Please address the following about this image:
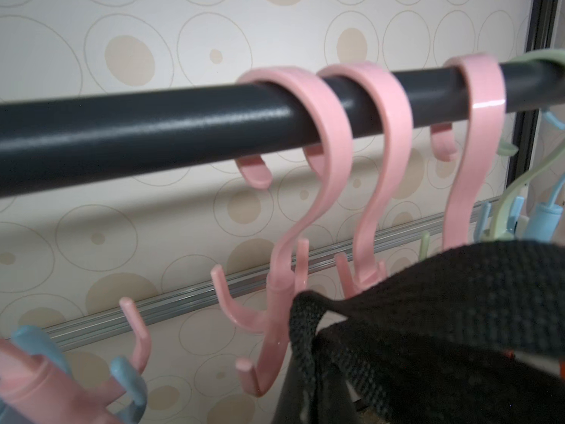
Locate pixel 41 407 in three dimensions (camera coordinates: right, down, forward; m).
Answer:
(-0.072, 0.055, 0.088)

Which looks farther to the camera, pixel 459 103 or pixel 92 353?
pixel 92 353

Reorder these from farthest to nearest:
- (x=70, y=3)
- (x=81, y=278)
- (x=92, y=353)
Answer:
(x=92, y=353), (x=81, y=278), (x=70, y=3)

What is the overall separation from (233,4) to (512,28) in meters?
0.57

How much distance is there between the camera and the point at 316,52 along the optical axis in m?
0.41

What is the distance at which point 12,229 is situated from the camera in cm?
40.1

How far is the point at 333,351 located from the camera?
0.252ft

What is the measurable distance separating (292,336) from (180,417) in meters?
0.65

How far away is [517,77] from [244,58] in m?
0.39

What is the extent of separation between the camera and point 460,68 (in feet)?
0.24

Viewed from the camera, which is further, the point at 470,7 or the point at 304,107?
the point at 470,7

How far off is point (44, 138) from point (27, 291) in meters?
0.51

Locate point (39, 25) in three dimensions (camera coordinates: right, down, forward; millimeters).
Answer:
(-289, -211, 340)

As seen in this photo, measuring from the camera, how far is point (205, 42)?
377 mm

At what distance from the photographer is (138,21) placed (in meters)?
0.36

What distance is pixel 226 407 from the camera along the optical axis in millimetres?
596

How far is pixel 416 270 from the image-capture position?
59 millimetres

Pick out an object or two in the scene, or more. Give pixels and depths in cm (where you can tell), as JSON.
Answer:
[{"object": "pink hook", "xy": [280, 271]}, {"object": "dark rail", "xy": [108, 136], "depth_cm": 5.9}]
